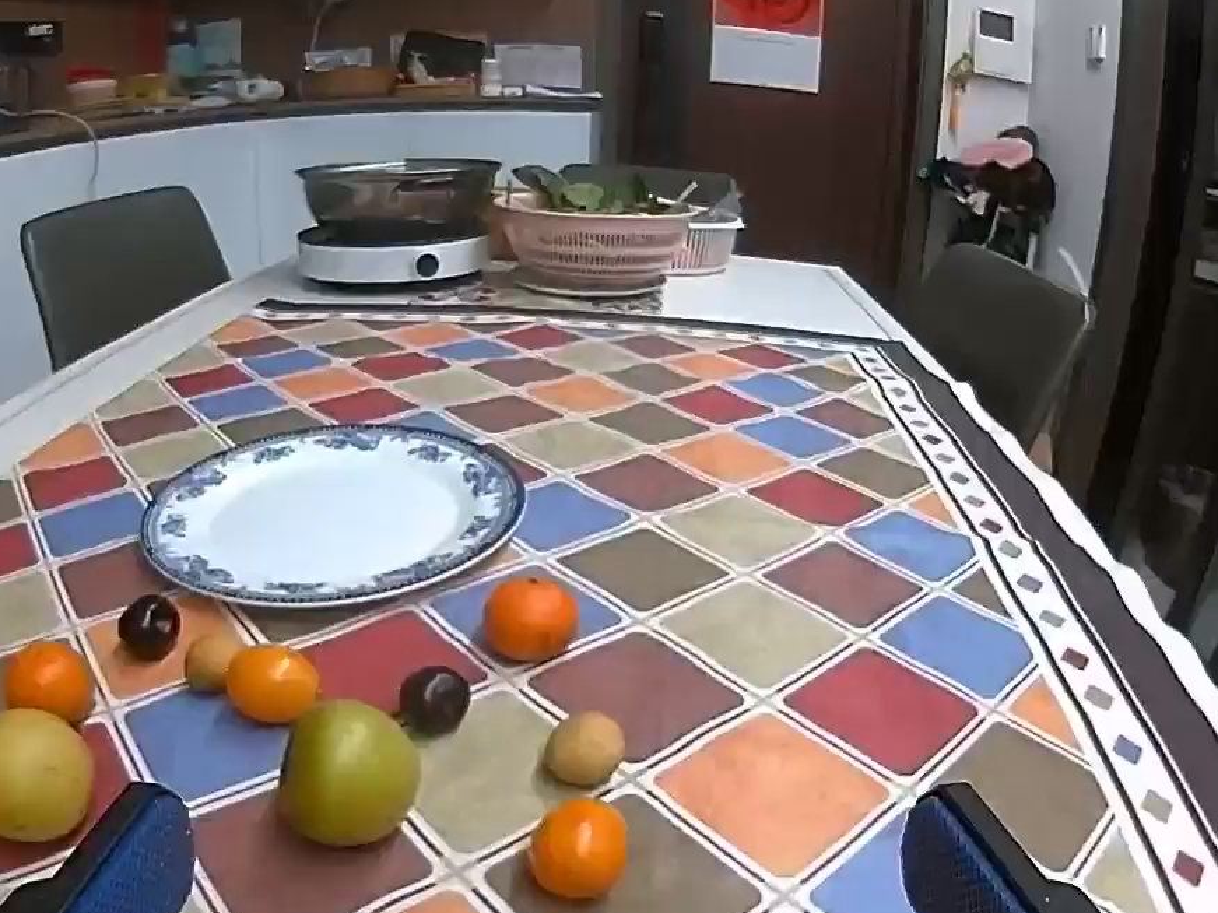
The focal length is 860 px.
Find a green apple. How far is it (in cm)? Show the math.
Position in the image: (353, 765)
Edge pixels: (284, 760), (415, 788)
Size in the image = sqrt((415 - 284)**2 + (788 - 760)**2) = 134 px
Physical size ~ 4.3 cm
Distance from the camera = focal length * physical size / size in the image = 860 * 4.3 / 134 = 27.6 cm
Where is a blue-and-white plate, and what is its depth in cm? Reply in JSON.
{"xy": [313, 519], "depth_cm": 47.6}
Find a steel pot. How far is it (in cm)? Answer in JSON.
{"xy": [431, 190], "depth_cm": 92.2}
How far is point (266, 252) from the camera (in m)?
2.149
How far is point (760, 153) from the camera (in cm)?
234.9
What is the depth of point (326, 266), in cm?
98.1
